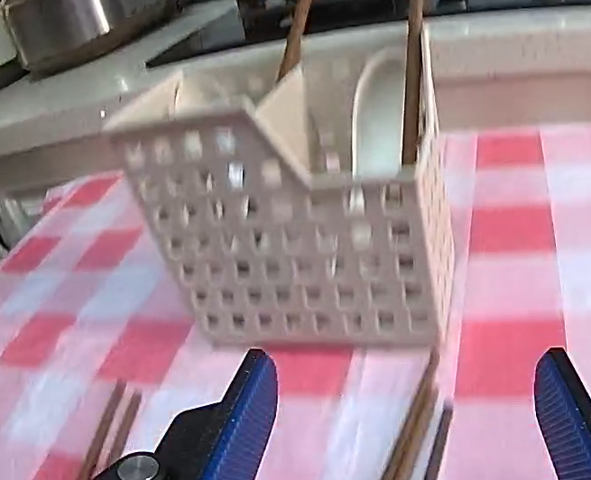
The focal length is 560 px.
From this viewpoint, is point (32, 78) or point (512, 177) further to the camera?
point (32, 78)

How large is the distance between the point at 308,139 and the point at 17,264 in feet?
1.212

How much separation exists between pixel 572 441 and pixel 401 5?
565 millimetres

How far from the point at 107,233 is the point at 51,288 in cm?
8.1

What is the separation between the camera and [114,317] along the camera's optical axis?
1.280ft

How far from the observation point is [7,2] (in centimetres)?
78.4

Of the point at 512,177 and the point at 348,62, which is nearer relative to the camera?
the point at 348,62

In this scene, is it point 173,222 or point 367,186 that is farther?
point 173,222

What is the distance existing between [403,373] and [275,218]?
10.2 centimetres

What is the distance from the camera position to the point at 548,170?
1.285 ft

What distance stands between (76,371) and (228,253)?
15.9 centimetres

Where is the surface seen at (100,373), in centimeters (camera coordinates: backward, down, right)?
(-34.2, 8.5, -12.9)

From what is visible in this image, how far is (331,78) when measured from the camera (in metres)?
0.287

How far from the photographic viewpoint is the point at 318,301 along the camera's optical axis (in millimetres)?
281

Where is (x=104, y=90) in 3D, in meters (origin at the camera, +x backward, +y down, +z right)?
(-0.604, -0.168, -0.227)

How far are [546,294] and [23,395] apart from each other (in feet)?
1.126

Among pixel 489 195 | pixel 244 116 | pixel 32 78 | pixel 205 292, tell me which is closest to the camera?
pixel 244 116

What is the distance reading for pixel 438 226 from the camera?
0.270 meters

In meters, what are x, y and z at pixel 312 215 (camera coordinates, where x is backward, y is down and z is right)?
(-0.247, -0.011, 0.008)

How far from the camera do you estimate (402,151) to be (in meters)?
0.265

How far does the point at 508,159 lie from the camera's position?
0.422 metres

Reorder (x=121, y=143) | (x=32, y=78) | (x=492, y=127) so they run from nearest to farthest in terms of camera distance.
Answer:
(x=121, y=143) < (x=492, y=127) < (x=32, y=78)

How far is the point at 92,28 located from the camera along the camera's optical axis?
79.7 cm
